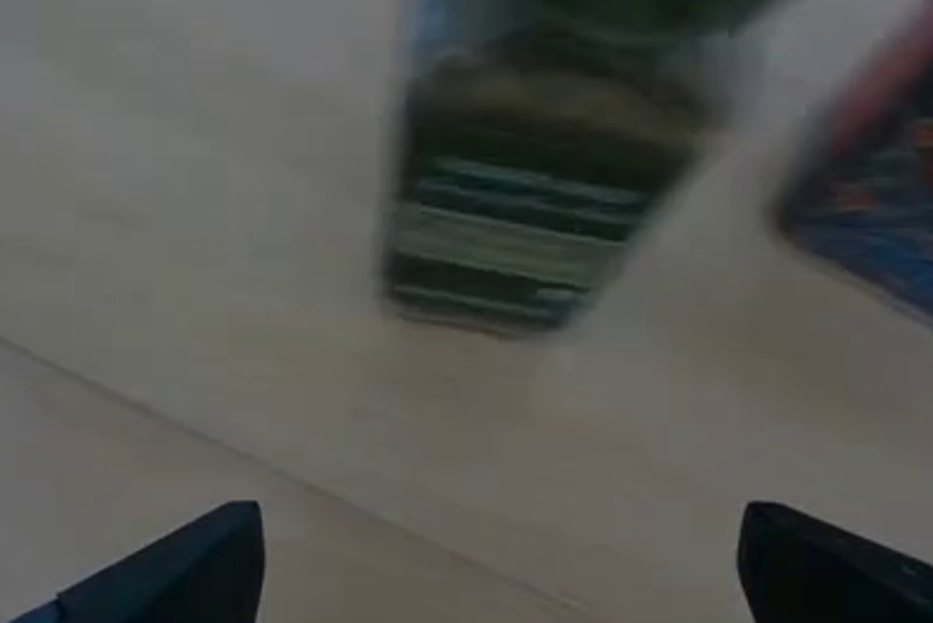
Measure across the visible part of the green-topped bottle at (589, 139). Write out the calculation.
True size ≈ 3.8 cm
Opposite edges: (404, 110), (696, 156)
Size in the image = √((696 - 404)² + (156 - 110)²) = 296 px
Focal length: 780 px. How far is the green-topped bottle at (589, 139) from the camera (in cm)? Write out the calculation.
Depth = focal length · true size / size in the image = 780 · 3.8 / 296 = 10.0 cm
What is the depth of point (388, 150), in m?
0.183
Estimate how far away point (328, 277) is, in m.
0.173
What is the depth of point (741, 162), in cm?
19.2
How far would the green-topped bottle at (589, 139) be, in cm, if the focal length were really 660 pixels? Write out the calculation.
Depth = focal length · true size / size in the image = 660 · 3.8 / 296 = 8.5 cm
